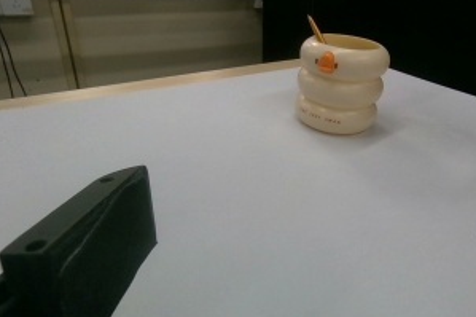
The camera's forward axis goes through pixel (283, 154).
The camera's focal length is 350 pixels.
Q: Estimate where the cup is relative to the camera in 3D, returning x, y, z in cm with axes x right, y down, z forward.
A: (6.5, -9.6, 35.8)
